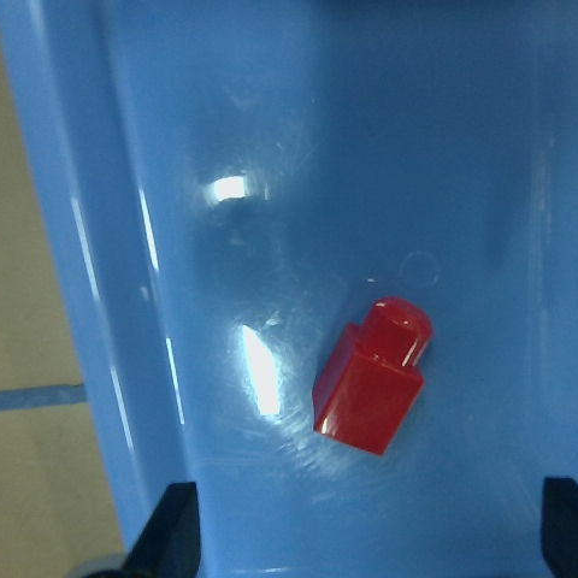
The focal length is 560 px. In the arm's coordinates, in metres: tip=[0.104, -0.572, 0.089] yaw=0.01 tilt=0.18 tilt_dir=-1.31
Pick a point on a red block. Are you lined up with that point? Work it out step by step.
Red block: pixel (366, 390)
Where the gripper would land: (350, 404)
Offset right in the image ≈ 0.006 m
Offset up in the image ≈ 0.005 m
Image right, in the arm's axes = (cos(yaw), sin(yaw)) = (cos(0.01), sin(0.01)) = (1.000, 0.010)
Image up, in the arm's axes = (-sin(yaw), cos(yaw)) = (-0.010, 1.000)
Move = offset right * image right + offset up * image up = 0.006 * (1.000, 0.010) + 0.005 * (-0.010, 1.000) = (0.006, 0.005) m
New position = tip + move = (0.104, -0.572) + (0.006, 0.005) = (0.110, -0.567) m
Distance to move = sqrt(0.006^2 + 0.005^2) = 0.008 m
Lined up (within 0.02 m)? 0.008 < 0.02, so yes
